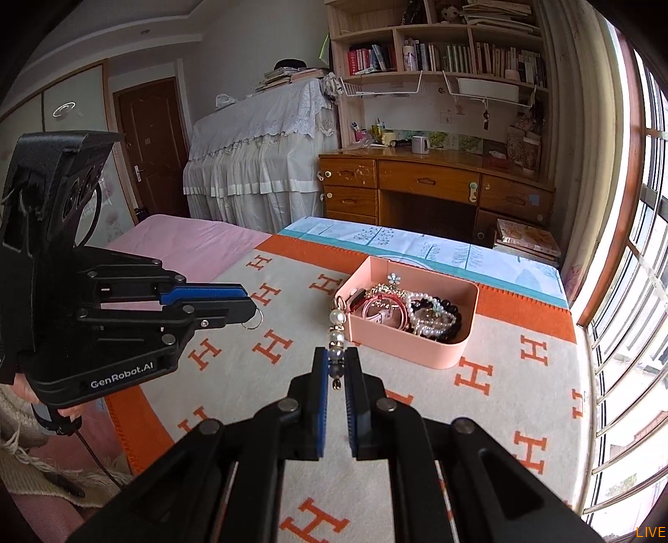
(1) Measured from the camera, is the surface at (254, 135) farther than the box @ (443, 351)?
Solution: Yes.
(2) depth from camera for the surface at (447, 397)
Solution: 244 millimeters.
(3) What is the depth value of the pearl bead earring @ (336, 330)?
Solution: 137 millimeters.
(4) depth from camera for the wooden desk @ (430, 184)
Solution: 1026 millimeters.
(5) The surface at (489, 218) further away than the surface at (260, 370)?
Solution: Yes.
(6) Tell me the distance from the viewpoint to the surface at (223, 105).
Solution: 1580 millimeters.
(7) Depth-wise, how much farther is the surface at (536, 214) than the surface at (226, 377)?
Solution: 496 millimeters.
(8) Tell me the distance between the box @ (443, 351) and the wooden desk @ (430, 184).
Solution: 990 millimeters.
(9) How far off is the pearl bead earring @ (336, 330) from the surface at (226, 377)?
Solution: 234 millimeters.
